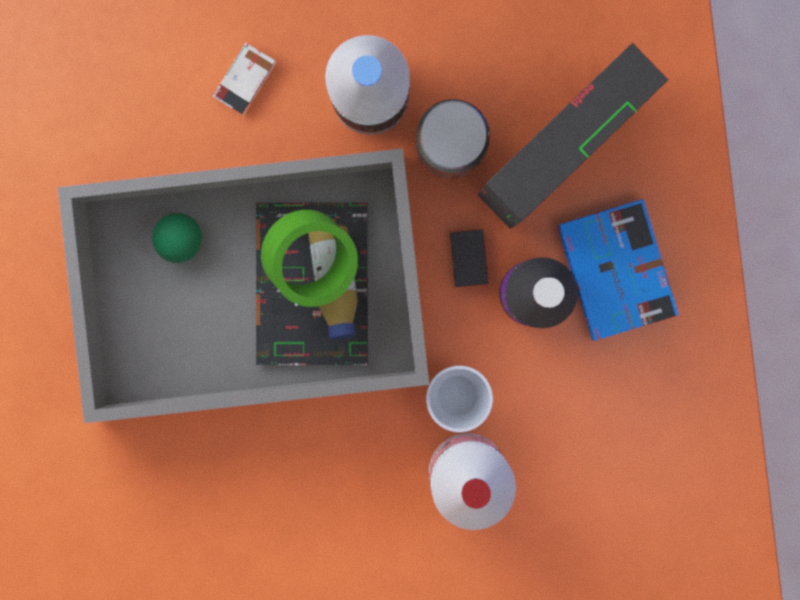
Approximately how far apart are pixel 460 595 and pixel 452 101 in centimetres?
57.3

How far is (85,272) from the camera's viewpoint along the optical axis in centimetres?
262.3

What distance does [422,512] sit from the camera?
2693 mm

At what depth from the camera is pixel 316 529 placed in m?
2.693

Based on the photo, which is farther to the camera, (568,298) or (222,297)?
(222,297)

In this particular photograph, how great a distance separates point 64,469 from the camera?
106.03 inches

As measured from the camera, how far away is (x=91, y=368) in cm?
258.4

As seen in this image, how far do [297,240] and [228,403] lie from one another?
0.726 ft

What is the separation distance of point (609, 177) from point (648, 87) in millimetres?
282

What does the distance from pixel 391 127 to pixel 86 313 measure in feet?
1.331

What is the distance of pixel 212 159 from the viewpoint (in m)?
2.693

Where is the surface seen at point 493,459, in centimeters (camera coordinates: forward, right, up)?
(244.7, 9.7, -16.6)

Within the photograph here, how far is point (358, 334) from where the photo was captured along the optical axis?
105.47 inches

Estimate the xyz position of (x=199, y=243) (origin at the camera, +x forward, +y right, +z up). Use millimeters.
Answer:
(2653, -226, 64)

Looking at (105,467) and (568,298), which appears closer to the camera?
(568,298)

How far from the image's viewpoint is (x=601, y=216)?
264.9 cm

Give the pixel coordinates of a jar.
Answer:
(452,138)

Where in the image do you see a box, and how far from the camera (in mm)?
(572, 136), 2423 mm
